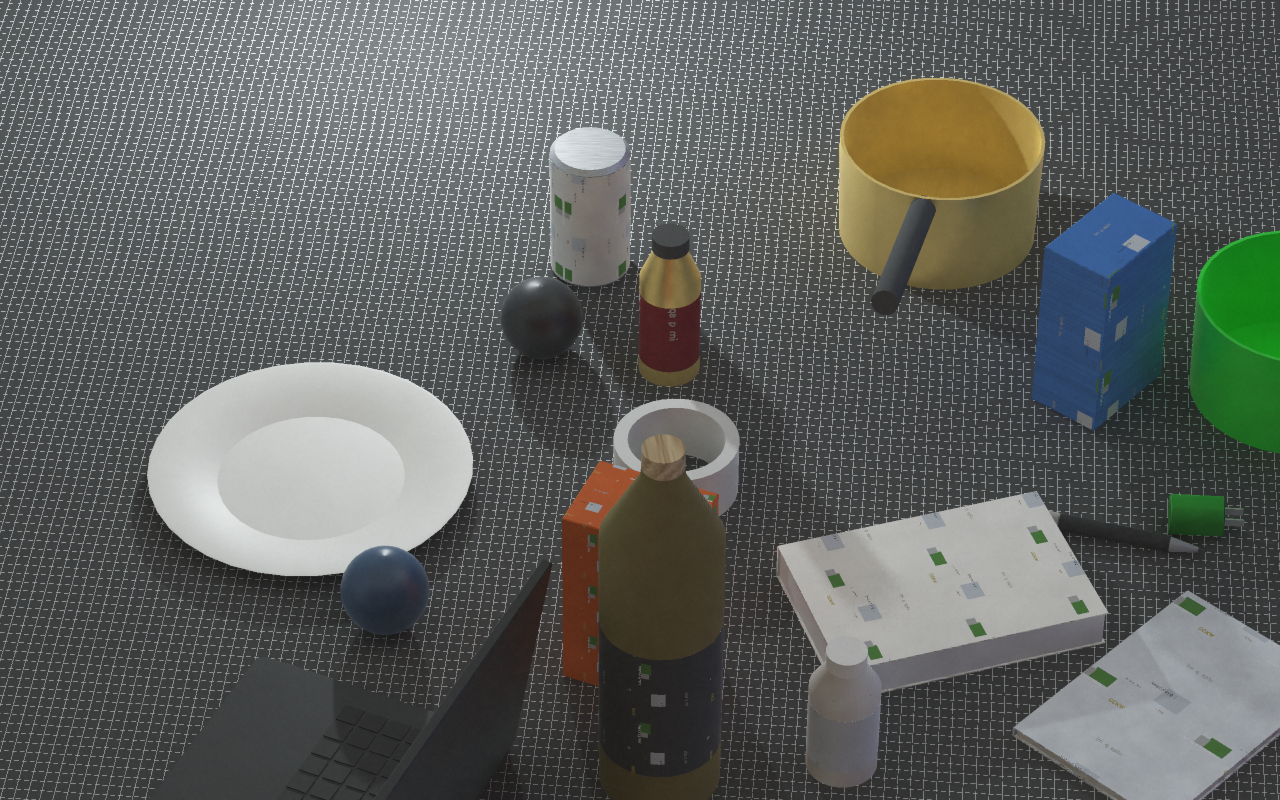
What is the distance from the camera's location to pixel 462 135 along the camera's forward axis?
11.939 ft

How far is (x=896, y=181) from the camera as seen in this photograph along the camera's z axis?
3.59 meters

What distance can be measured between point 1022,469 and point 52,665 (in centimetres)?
77.3

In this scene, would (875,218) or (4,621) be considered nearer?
(4,621)

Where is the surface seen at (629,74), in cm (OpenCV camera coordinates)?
(-0.9, -28.7, 370.9)

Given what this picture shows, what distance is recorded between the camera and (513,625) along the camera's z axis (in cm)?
289.7

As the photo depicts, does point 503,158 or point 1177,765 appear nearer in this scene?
point 1177,765

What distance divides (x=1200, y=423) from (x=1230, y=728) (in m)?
0.35

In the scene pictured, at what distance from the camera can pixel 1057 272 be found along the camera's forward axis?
3278mm

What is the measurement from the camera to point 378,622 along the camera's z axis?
122.99 inches

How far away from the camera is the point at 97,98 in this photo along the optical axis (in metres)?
3.68

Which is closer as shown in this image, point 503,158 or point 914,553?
point 914,553

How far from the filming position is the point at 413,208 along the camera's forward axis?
356.0 cm

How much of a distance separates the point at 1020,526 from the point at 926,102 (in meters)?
0.49

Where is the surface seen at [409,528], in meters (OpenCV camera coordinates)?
(-0.177, 0.099, 3.232)

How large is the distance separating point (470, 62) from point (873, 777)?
940 mm

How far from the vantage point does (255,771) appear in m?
3.03
